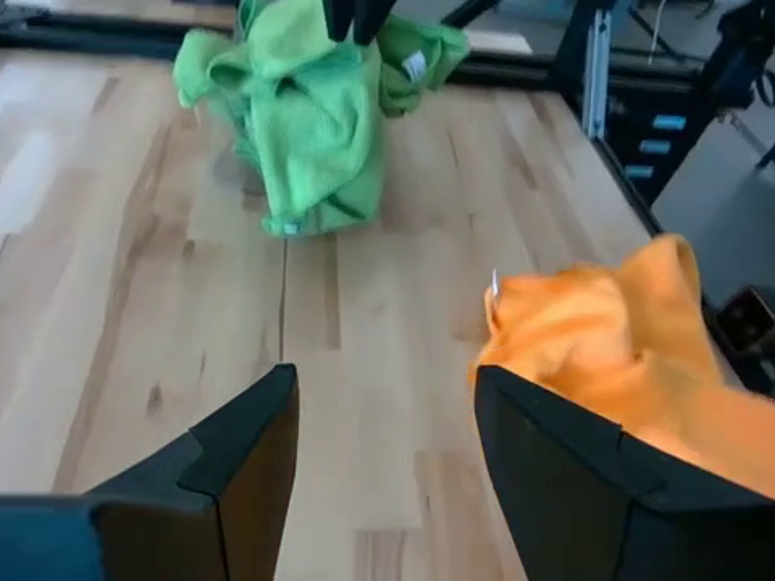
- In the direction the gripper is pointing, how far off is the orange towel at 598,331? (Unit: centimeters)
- roughly 23.6 centimeters
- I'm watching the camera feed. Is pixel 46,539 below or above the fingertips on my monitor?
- below
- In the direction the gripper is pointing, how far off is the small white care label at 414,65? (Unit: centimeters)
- roughly 38.4 centimeters
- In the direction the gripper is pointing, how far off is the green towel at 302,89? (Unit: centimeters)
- roughly 32.0 centimeters
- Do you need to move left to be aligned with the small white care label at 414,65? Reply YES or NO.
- NO
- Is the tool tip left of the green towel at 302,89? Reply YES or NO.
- NO
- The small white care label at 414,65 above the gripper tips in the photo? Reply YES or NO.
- YES
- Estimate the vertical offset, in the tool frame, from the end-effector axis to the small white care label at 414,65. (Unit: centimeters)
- 8.8 centimeters up
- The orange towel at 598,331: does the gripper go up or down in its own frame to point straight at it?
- down
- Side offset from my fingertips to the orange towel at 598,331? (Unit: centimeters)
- 16.7 centimeters right
